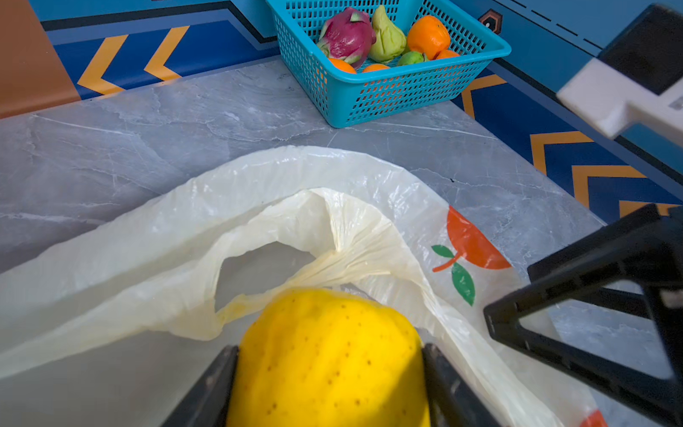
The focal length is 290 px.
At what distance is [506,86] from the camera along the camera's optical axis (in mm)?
537

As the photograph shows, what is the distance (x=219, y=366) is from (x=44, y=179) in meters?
0.355

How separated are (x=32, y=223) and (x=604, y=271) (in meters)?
0.424

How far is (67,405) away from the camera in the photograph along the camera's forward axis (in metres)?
0.208

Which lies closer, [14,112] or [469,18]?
[14,112]

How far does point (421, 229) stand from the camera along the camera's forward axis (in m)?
0.165

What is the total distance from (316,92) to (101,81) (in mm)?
302

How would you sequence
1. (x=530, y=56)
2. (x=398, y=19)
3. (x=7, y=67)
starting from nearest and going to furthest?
1. (x=7, y=67)
2. (x=530, y=56)
3. (x=398, y=19)

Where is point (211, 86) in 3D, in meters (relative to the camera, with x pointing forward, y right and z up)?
(0.422, -0.199, 0.182)

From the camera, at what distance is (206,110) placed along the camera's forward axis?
394mm

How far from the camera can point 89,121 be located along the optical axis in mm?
340

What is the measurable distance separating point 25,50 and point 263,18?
1.038ft

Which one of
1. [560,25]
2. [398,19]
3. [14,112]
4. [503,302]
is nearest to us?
[503,302]

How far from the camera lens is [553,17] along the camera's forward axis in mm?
447

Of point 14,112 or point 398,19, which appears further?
point 398,19

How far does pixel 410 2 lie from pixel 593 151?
42.2 cm

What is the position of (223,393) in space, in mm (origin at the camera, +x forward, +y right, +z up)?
(81, -33, -46)

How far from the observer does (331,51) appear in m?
0.455

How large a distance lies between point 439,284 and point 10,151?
45.0cm

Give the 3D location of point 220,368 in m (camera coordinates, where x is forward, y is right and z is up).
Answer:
(0.083, -0.035, -0.041)

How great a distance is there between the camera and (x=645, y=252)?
0.100 m

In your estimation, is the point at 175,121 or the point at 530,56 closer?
the point at 175,121

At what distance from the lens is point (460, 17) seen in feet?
1.693
